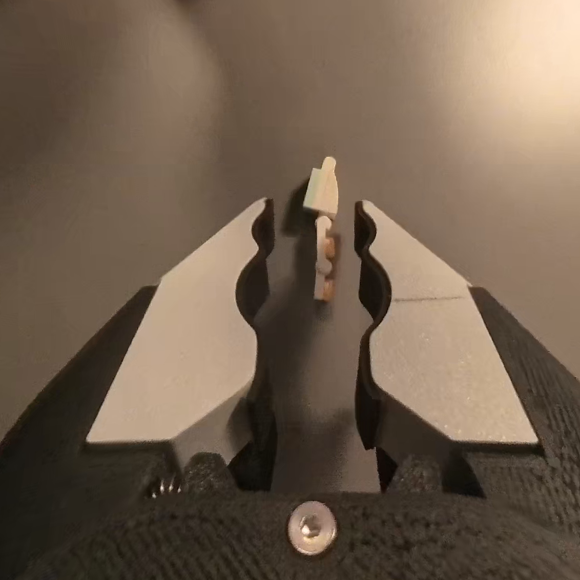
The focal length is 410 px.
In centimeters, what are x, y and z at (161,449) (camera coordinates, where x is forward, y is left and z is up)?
(6.8, 1.9, -2.4)

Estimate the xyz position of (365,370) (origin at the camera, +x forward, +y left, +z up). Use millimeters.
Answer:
(76, -14, -14)

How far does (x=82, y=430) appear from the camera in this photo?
0.071m

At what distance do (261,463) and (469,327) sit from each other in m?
0.099

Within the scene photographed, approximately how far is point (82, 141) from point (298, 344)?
11.9cm

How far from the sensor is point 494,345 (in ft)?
0.260

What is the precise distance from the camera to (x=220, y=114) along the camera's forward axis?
6.53 inches

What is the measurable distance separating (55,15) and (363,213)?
0.164 metres

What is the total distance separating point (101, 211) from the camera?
16.4cm

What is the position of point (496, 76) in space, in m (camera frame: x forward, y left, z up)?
(0.163, -0.090, 0.093)

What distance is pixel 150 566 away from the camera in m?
0.052

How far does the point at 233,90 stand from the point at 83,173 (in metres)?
0.069

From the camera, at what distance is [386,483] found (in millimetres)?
151

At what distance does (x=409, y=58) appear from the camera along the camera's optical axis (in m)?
0.165

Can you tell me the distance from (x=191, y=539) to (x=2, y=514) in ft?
0.091

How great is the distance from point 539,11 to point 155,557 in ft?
0.756

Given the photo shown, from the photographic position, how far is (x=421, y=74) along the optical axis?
164mm

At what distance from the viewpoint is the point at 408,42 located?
0.544 feet
